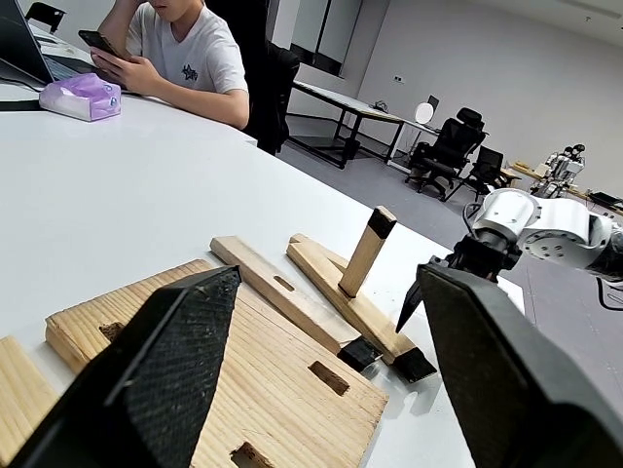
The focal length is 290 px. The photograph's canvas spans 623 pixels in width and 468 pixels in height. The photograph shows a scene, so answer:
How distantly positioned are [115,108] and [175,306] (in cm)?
75.0

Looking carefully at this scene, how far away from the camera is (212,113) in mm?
848

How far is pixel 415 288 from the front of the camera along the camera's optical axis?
1.042 feet

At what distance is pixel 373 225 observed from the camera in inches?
12.40

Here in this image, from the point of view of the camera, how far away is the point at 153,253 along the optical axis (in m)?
0.33

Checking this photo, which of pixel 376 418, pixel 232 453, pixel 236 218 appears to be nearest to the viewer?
pixel 232 453

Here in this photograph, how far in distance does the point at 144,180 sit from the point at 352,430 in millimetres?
451

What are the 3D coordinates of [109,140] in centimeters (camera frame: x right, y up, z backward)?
(-37.9, 20.1, -52.9)

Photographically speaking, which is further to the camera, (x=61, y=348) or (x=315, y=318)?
(x=315, y=318)

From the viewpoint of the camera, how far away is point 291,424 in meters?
0.21

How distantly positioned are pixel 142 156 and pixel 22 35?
1.398ft

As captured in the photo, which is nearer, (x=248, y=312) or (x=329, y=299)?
(x=248, y=312)

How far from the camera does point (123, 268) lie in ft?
0.99

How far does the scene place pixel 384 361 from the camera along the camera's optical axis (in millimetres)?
314

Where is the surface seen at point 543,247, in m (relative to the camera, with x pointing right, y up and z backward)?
(0.245, 0.007, -0.325)

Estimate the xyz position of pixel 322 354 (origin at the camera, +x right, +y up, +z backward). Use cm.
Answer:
(0.2, -9.2, -26.8)

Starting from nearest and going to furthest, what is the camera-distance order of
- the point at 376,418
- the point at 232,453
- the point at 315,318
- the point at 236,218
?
the point at 232,453, the point at 376,418, the point at 315,318, the point at 236,218

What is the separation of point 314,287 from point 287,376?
15.3 cm

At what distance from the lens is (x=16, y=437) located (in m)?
0.15

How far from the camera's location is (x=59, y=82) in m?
0.54

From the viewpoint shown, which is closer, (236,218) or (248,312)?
(248,312)

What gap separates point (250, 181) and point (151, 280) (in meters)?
0.36
